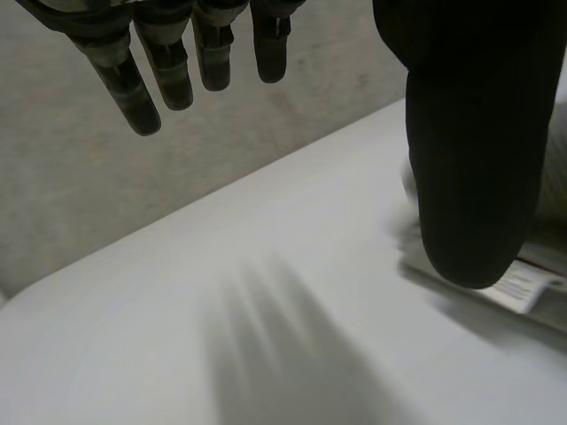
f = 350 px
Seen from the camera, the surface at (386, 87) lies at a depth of 29 in.
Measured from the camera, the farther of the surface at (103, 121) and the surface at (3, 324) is the surface at (103, 121).
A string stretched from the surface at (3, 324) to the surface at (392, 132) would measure 26 in.
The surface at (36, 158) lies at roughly 22 in from the camera.
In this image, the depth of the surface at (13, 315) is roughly 20 in.
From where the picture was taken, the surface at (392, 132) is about 23 in away.
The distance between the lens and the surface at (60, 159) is 23 in.
